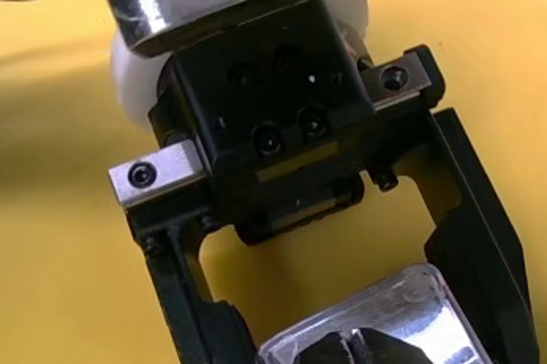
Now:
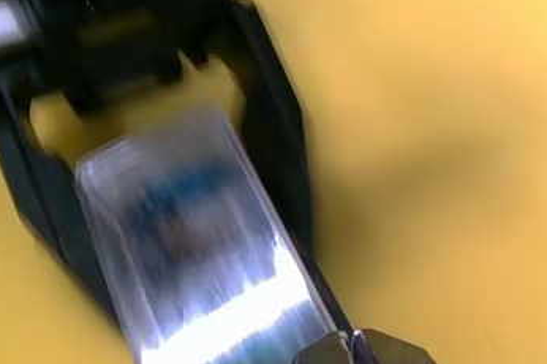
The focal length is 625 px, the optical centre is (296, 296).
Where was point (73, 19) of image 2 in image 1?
[249, 153]
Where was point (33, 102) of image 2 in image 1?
[204, 242]
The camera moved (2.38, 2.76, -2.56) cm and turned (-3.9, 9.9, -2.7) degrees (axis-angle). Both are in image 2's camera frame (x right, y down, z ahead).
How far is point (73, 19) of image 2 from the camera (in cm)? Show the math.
Match in image 1: (249, 153)
Lens distortion: small
With the camera's turn undone = (249, 153) rotated by (3.9, -9.9, 2.7) degrees = (144, 98)
Parallax in y = 98 - 19 = 79 px
Pixels from centre = 98 - 296 = -198 px
Depth = (focal length * move down - pixels from centre * move ahead) / parallax = (625 * 2.76 - (-198) * (-2.56)) / 79 = (1725 - 506.88) / 79 = 1218.12 / 79 = 15.4 cm
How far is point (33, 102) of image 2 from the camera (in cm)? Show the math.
Match in image 1: (204, 242)
Lens distortion: small
With the camera's turn undone = (204, 242) rotated by (3.9, -9.9, 2.7) degrees = (92, 188)
Parallax in y = 188 - 102 = 86 px
Pixels from centre = 188 - 296 = -108 px
Depth = (focal length * move down - pixels from centre * move ahead) / parallax = (625 * 2.76 - (-108) * (-2.56)) / 86 = (1725 - 276.48) / 86 = 1448.52 / 86 = 16.8 cm
